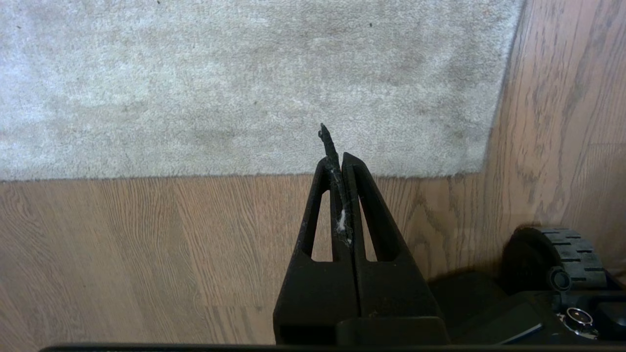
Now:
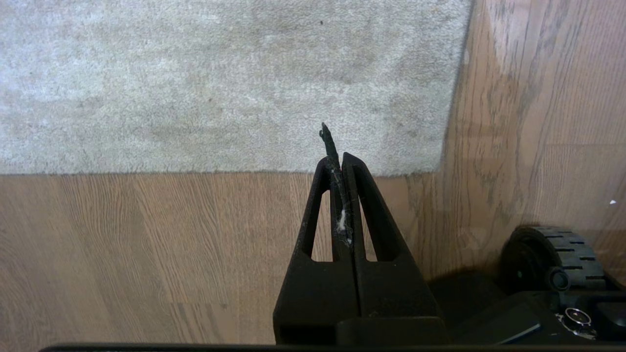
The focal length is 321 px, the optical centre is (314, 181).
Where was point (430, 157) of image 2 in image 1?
[474, 158]
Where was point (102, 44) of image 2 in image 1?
[150, 49]
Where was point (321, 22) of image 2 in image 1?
[370, 24]
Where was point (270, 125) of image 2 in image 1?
[314, 128]
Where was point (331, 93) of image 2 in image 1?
[378, 95]
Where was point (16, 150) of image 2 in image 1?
[60, 155]
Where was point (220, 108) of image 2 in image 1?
[265, 111]
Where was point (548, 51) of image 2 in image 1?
[598, 49]
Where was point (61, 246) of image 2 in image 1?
[98, 250]
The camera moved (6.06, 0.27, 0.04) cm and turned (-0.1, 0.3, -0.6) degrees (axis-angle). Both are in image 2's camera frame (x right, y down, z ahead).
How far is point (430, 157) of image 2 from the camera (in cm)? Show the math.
Match in image 1: (474, 158)
Lens distortion: small
With the camera's turn undone = (474, 158) rotated by (0.1, -0.3, 0.6) degrees = (472, 159)
Parallax in x = 472 − 430 = 42 px
Pixels from centre = 472 − 314 = 158 px
Depth = (focal length × move right − pixels from centre × move ahead) / parallax = (321 × 6.06 − 158 × 0.04) / 42 = (1945.26 − 6.32) / 42 = 1938.94 / 42 = 46.2 cm
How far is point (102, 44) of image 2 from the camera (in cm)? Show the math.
Match in image 1: (150, 49)
Lens distortion: small
With the camera's turn undone = (150, 49) rotated by (0.1, -0.3, 0.6) degrees = (149, 46)
Parallax in x = 149 − 102 = 47 px
Pixels from centre = 149 − 314 = -165 px
Depth = (focal length × move right − pixels from centre × move ahead) / parallax = (321 × 6.06 − (-165) × 0.04) / 47 = (1945.26 − (-6.6)) / 47 = 1951.86 / 47 = 41.5 cm
